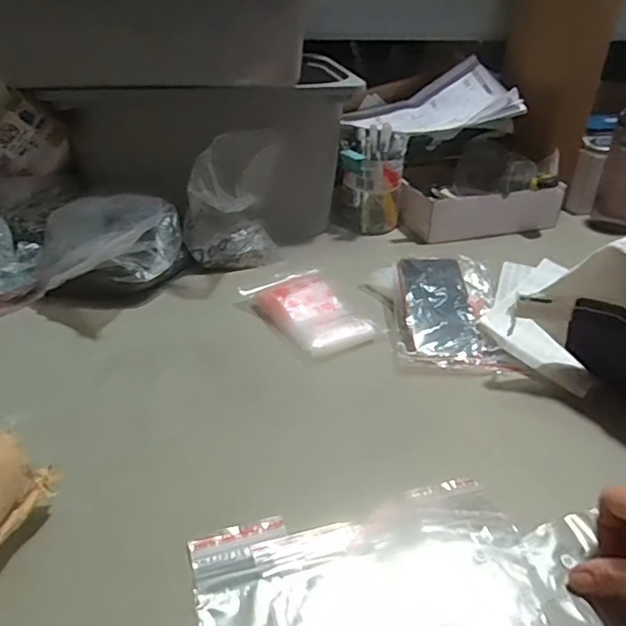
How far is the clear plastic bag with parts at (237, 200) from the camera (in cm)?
72.0
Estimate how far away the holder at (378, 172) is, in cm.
85.8
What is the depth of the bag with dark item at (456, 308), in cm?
64.3
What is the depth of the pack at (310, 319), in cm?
65.8
